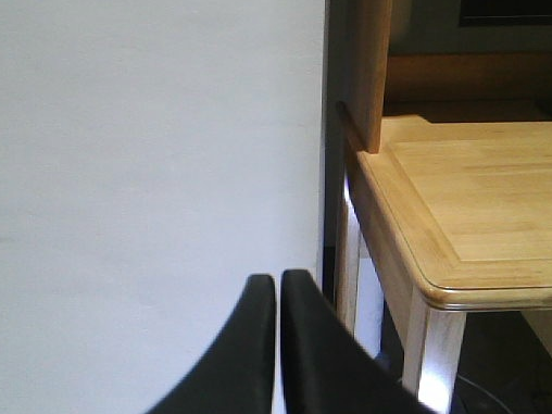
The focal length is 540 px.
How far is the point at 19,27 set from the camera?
0.637m

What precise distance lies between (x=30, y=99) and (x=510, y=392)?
1.254 meters

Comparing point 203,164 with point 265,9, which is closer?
point 265,9

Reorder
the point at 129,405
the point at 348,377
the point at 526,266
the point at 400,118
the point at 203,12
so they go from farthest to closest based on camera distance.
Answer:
the point at 129,405, the point at 400,118, the point at 203,12, the point at 526,266, the point at 348,377

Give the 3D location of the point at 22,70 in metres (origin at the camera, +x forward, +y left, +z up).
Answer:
(0.661, 0.313, 0.169)

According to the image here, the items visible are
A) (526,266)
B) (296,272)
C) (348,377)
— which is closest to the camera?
(348,377)

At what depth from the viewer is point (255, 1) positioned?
2.081ft

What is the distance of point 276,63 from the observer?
0.671 m

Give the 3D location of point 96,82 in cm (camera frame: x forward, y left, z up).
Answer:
(67.3, 22.6, 15.7)

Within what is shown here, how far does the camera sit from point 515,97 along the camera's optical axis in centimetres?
93.4

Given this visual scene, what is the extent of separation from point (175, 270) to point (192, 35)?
34.9 cm

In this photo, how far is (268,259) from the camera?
2.671 ft

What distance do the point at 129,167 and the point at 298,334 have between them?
0.676m

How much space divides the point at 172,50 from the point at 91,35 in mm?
96

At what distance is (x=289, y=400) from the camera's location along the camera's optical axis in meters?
0.092

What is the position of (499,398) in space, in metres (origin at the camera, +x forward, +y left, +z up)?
(1.342, -0.537, -0.458)

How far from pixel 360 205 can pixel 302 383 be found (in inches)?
26.94

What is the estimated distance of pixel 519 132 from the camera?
0.792m

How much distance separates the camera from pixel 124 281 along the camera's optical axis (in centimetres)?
81.9

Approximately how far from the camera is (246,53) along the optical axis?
0.664 m

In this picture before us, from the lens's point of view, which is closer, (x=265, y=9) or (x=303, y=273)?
(x=303, y=273)

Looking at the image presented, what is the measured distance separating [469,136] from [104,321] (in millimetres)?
614

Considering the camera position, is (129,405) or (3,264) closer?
(3,264)
